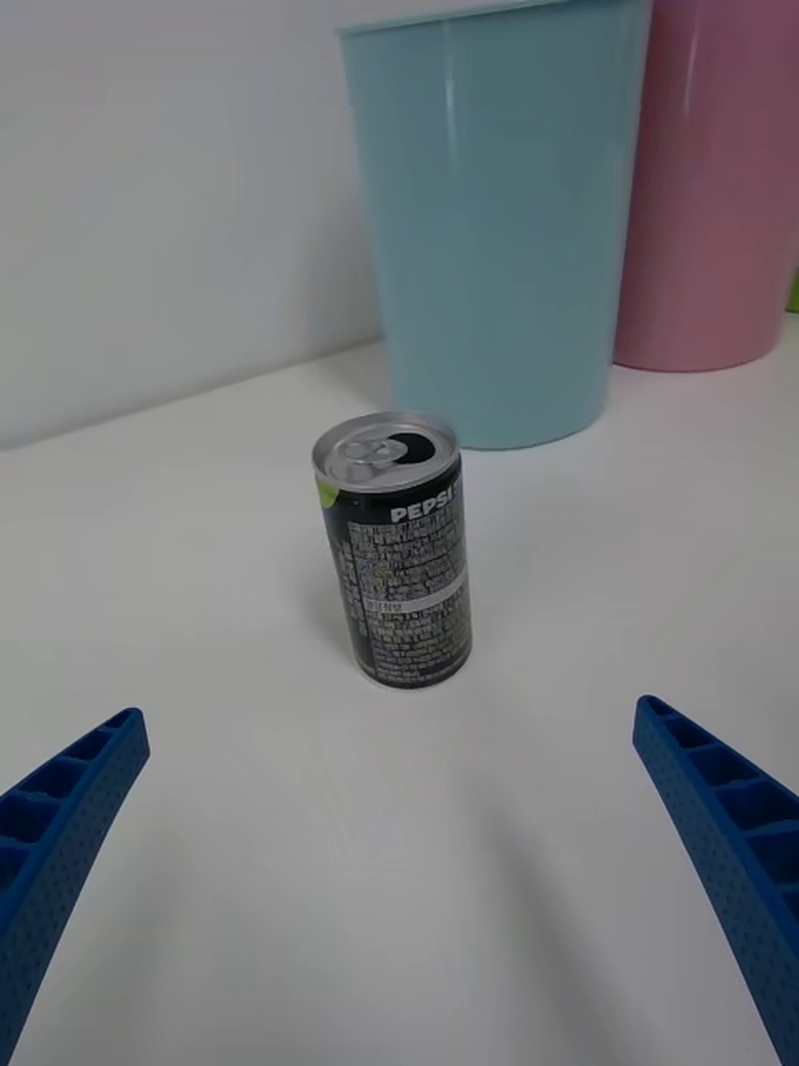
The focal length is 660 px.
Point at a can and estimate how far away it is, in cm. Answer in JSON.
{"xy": [397, 560], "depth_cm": 22.9}
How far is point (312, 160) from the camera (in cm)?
47.5
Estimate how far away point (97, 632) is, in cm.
32.4
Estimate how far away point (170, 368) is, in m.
0.516
